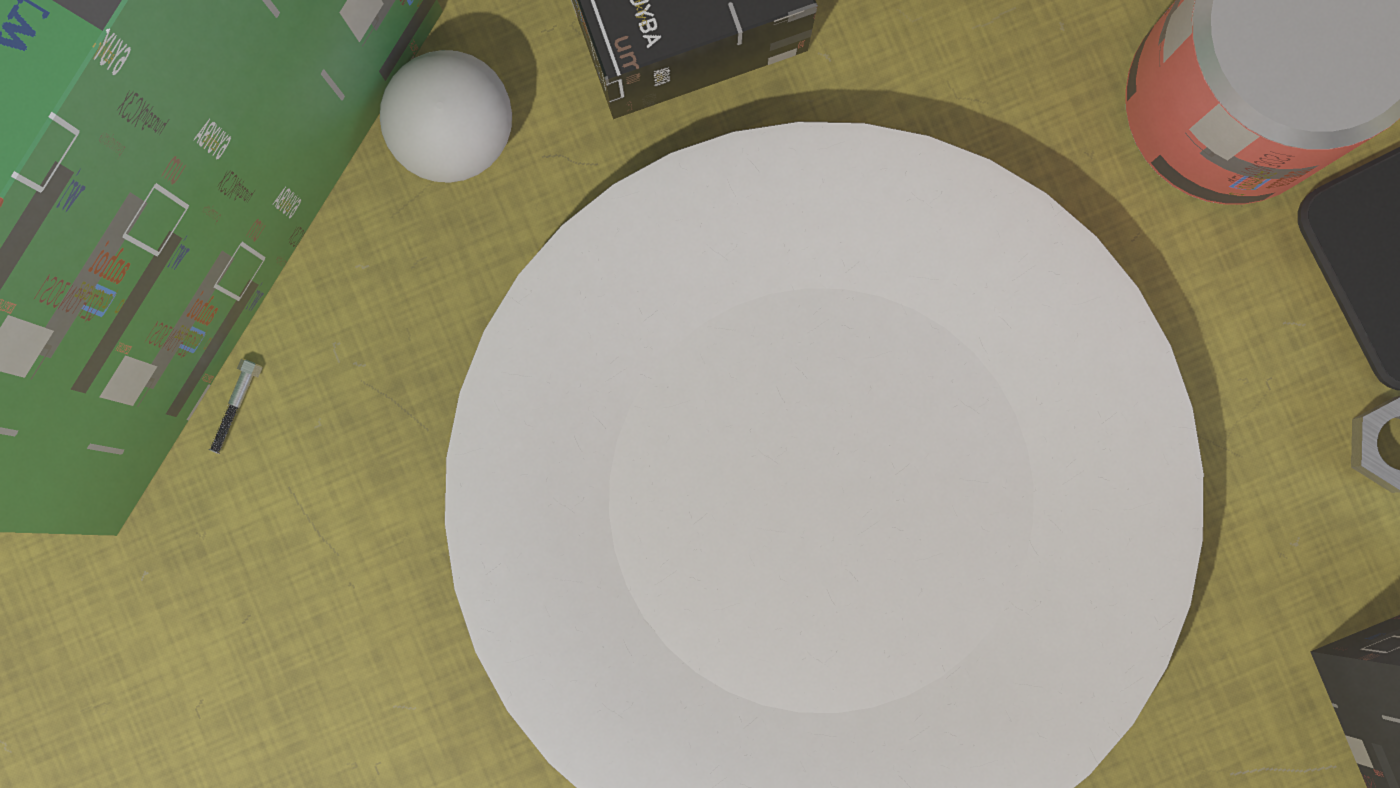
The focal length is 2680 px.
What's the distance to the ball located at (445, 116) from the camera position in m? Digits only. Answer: 0.791
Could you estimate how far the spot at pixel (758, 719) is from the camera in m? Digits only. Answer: 0.815
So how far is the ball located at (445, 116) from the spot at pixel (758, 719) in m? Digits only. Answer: 0.205
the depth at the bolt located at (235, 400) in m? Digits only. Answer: 0.821
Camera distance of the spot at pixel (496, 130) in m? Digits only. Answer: 0.801
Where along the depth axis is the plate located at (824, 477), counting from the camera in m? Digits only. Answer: 0.821
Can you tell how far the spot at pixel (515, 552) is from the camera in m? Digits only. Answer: 0.807
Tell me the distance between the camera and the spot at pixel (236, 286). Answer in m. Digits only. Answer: 0.780
